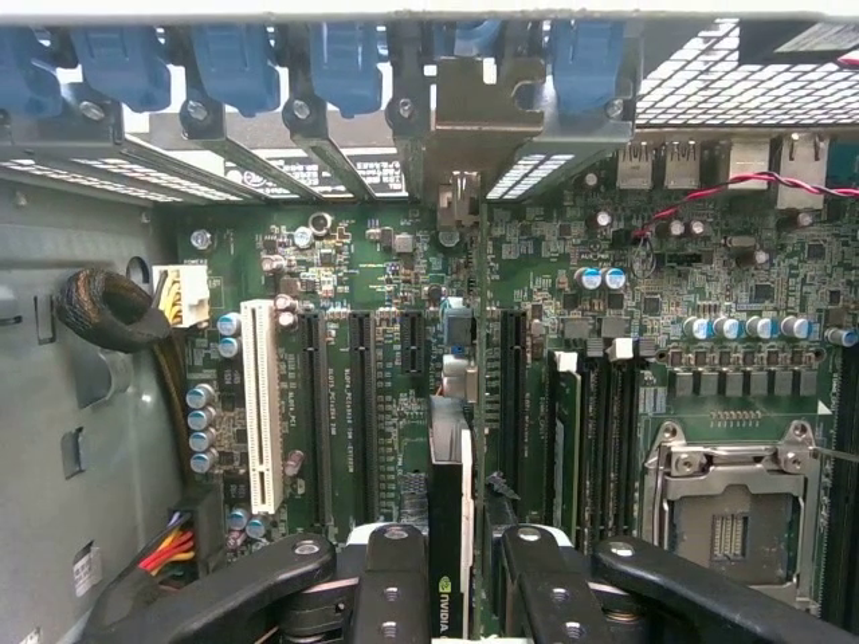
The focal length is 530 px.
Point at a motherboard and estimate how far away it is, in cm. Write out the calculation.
Location: (642, 381)
Edge pixels: (188, 363), (838, 390)
Size in pixels = √((838 − 188)² + (390 − 363)²) = 651 px
Actual size ≈ 27.3 cm
Distance from the camera = focal length × actual size / size in pixels = 530 × 27.3 / 651 = 22.2 cm
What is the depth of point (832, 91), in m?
0.138
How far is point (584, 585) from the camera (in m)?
0.086
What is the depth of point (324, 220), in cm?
21.2
